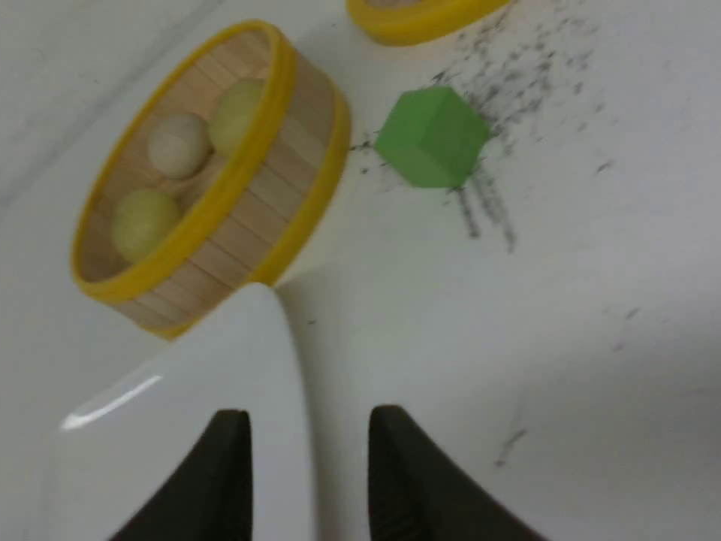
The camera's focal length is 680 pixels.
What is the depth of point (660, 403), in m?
0.21
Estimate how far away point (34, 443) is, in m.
0.56
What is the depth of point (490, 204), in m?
0.31
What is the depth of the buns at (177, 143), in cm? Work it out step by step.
Real size ≈ 4.5 cm
Edge pixels: (170, 117), (187, 177)
Size in pixels = sqrt((187 - 170)^2 + (177 - 117)^2) = 62 px
Distance = focal length * real size / size in pixels = 680 * 4.5 / 62 = 49.4 cm
